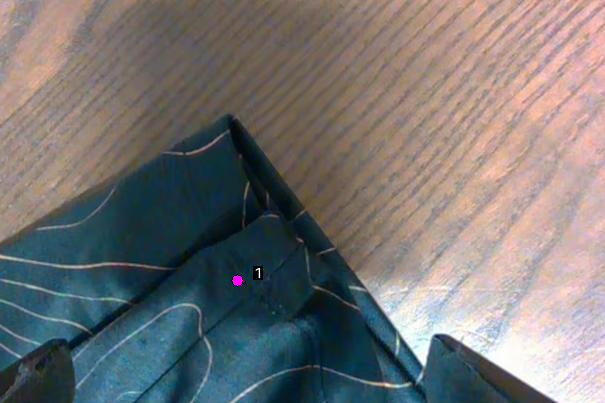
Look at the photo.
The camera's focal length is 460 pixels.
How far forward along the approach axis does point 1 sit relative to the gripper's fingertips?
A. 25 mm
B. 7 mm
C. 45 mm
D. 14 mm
C
